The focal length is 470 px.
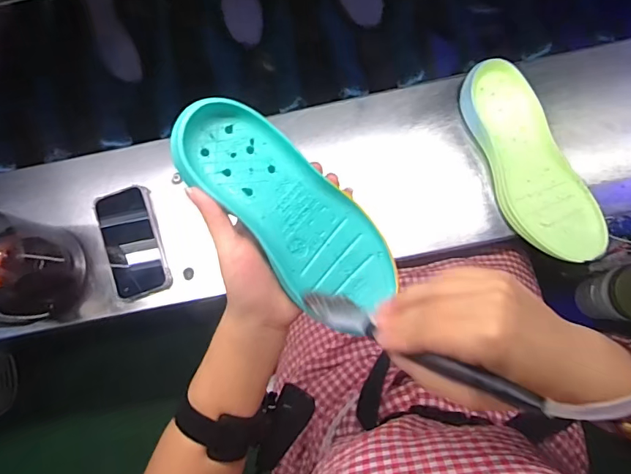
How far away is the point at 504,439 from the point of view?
0.35 meters

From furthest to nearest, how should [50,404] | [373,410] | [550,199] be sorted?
[50,404] → [550,199] → [373,410]

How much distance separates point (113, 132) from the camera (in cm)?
75.3

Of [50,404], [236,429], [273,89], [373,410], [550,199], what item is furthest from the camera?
[50,404]

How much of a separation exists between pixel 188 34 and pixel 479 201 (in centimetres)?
52.8

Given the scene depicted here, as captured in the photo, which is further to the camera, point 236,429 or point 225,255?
point 236,429

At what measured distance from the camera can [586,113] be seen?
0.64 meters

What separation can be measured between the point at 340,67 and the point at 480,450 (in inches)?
23.62

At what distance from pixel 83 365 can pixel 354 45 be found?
1174 mm

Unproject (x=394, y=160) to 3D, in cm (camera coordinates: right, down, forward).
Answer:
(11.4, -11.0, 66.8)

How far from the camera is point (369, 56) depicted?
0.74 metres

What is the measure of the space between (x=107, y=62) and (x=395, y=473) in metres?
0.71

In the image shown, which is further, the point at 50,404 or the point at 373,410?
the point at 50,404

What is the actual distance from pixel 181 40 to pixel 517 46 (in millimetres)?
536

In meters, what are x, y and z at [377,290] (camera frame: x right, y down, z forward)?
(0.047, 0.040, 0.358)

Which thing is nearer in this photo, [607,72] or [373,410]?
[373,410]

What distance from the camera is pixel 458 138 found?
640mm

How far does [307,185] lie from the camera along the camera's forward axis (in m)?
0.35

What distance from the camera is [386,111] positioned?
0.66m

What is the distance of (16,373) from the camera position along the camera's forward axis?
49.74 inches

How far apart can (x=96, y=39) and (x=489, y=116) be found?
0.60m

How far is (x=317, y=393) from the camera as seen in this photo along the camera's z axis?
57.7cm

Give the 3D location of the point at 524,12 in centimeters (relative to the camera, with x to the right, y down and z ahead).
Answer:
(32.7, -35.2, 71.4)
